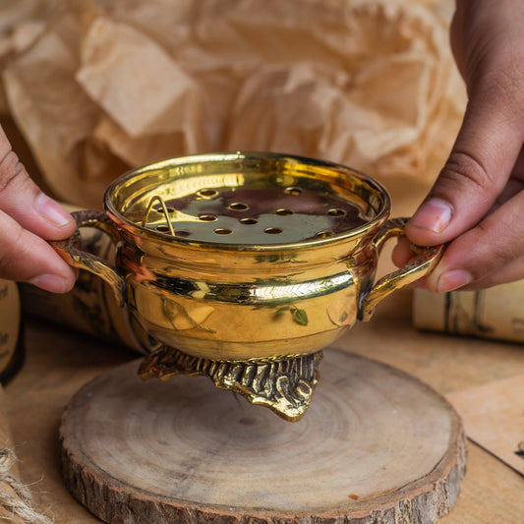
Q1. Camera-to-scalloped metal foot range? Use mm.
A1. 430 mm

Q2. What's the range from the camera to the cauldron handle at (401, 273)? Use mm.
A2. 425 mm

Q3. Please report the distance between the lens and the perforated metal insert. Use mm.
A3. 441 mm

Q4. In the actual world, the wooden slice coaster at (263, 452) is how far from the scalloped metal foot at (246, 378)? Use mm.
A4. 31 mm

